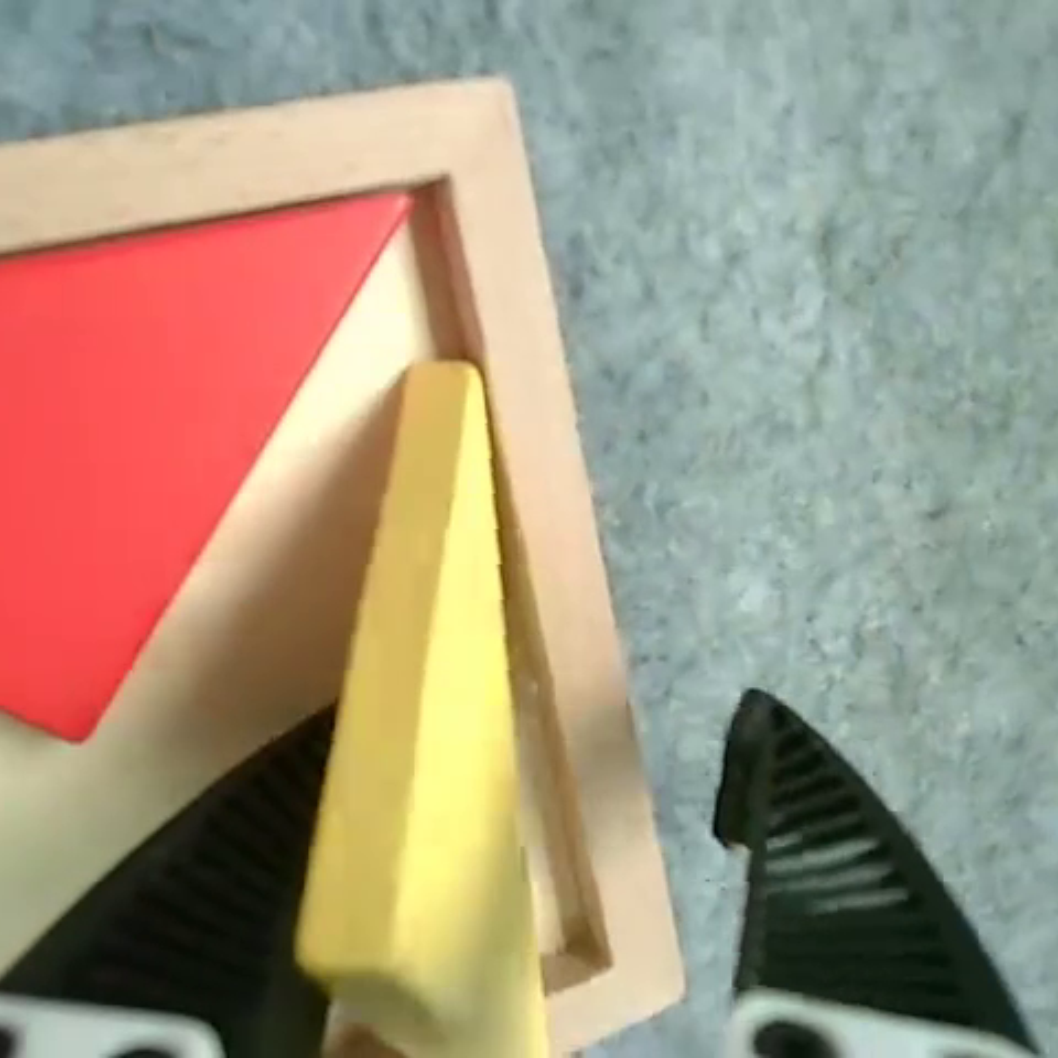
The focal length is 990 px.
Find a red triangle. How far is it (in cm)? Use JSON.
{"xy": [34, 463], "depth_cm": 9.8}
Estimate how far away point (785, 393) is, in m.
0.136
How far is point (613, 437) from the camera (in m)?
0.128
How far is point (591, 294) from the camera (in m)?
0.125
